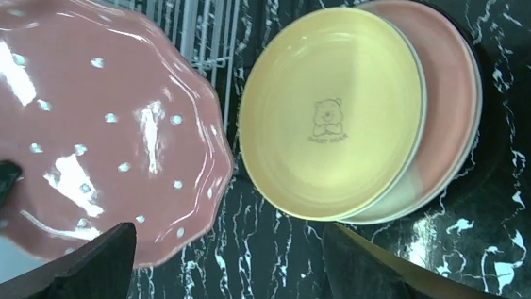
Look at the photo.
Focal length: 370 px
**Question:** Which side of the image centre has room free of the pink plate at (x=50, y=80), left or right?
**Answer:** Right

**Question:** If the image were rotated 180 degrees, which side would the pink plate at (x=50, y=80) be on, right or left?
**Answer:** Right

